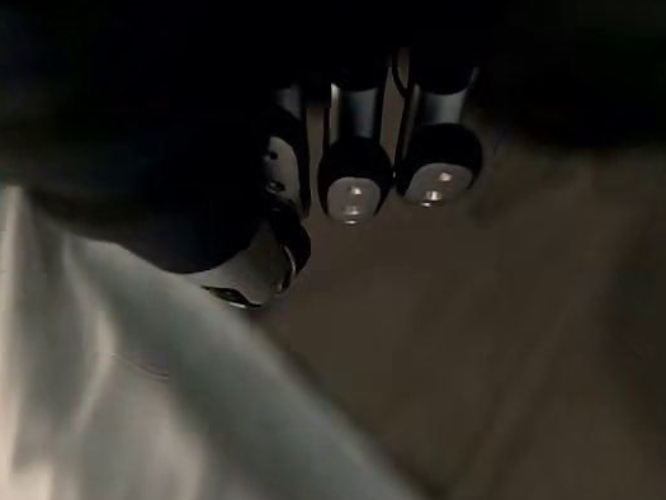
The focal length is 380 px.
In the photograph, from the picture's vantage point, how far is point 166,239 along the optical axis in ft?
0.23

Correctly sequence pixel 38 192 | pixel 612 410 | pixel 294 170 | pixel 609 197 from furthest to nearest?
pixel 609 197, pixel 612 410, pixel 294 170, pixel 38 192

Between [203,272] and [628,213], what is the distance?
0.20 metres

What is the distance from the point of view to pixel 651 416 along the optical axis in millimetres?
155

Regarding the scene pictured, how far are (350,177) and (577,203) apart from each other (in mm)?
158

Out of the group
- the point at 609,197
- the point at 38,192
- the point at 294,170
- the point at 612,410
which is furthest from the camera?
the point at 609,197

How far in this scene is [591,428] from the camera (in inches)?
6.31

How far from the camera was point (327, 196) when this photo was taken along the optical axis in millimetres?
102

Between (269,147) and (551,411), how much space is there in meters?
0.17

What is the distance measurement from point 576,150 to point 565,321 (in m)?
0.09

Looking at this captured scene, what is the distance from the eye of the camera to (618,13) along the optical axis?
177 mm

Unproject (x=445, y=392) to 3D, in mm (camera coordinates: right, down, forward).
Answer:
(54, 68, 182)

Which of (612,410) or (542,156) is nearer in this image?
(612,410)

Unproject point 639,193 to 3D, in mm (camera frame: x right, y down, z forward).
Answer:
(149, -27, 191)

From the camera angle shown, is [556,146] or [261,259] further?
[556,146]

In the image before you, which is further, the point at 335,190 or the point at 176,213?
the point at 335,190

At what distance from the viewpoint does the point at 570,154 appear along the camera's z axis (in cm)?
20.9

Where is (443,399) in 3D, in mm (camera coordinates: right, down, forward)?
(52, 71, 182)

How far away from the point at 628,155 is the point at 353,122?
0.573ft

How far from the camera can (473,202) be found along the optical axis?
0.703ft

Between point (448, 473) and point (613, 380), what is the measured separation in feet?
0.27

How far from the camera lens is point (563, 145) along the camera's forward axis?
21.1cm

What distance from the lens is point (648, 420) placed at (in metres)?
0.15
